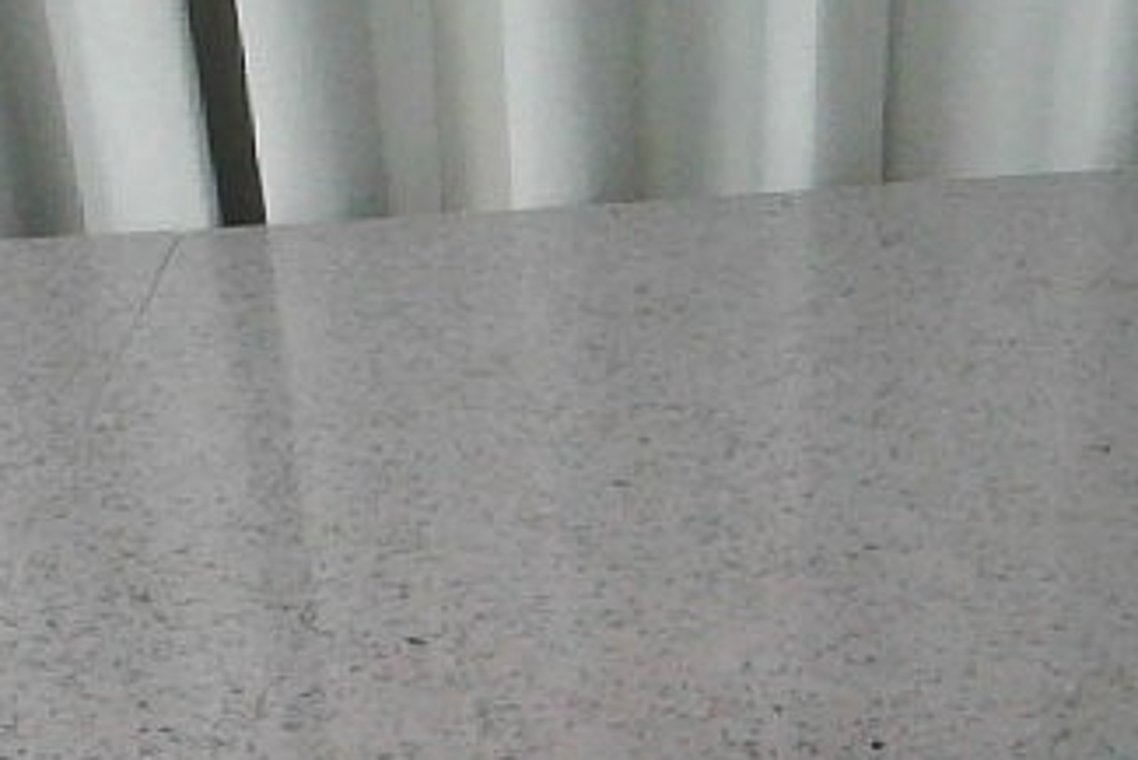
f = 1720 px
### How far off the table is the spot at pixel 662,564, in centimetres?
It's 0.0 centimeters up.

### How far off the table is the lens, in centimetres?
It's 24.9 centimeters up.

